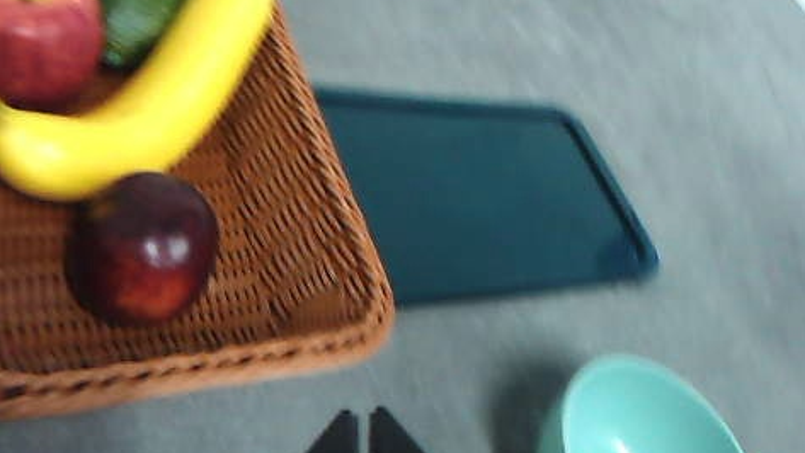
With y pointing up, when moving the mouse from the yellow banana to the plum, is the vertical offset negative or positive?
negative
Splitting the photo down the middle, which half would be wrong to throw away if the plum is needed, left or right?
left
